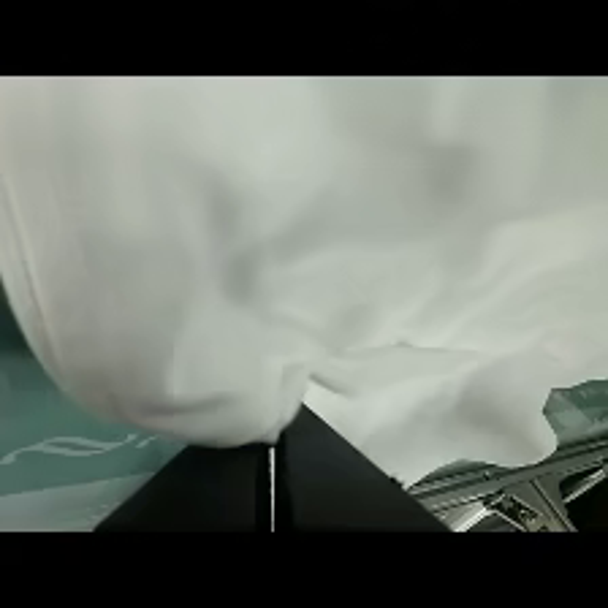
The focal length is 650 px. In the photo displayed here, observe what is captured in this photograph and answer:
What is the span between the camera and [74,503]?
0.615 ft

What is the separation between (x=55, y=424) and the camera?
6.07 inches

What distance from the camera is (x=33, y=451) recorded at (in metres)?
0.159

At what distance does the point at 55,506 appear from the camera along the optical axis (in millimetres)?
184

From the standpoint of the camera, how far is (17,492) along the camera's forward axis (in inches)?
6.66

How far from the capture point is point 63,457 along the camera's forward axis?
0.167 metres

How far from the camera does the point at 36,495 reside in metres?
0.175

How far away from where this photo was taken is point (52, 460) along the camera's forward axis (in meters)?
0.166
